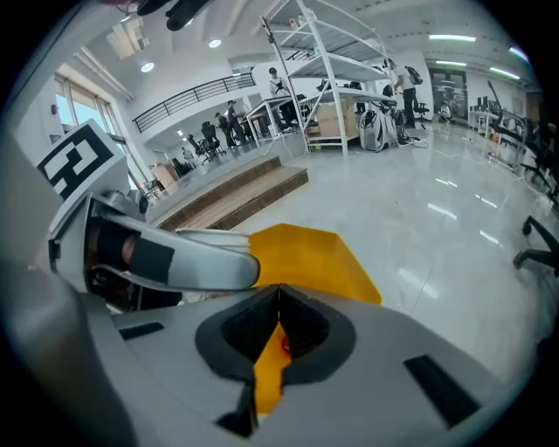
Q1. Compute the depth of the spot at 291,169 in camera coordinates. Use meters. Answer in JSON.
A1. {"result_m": 0.979}

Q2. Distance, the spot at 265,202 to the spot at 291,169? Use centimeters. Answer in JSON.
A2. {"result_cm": 35.7}

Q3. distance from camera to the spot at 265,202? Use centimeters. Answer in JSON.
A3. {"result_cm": 85.3}

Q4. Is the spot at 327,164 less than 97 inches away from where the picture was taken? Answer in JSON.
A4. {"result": true}

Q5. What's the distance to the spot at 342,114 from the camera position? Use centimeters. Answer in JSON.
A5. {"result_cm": 96.6}

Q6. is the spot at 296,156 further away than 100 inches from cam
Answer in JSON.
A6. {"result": false}

